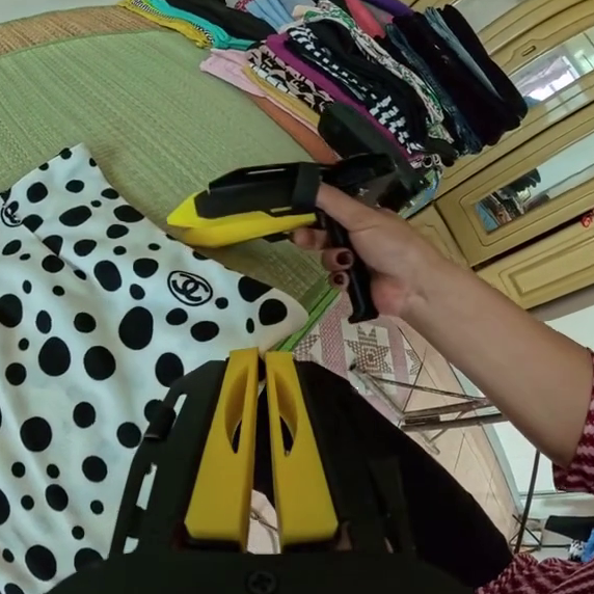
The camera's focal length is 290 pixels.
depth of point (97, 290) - 25.3 cm
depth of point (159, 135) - 43.7 cm
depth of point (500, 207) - 146.2 cm
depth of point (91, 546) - 13.9 cm
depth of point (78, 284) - 24.4 cm
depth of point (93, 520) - 15.4 cm
